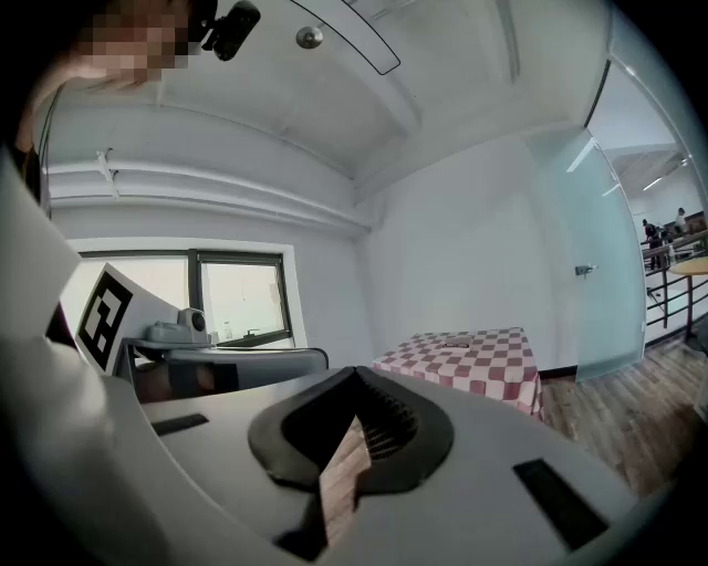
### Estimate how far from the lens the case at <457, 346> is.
0.82m

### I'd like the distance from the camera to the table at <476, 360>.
0.63m

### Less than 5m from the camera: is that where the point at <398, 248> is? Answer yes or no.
yes

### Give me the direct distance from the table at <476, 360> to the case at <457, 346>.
0.19m

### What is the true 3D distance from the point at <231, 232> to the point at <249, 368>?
1.58m

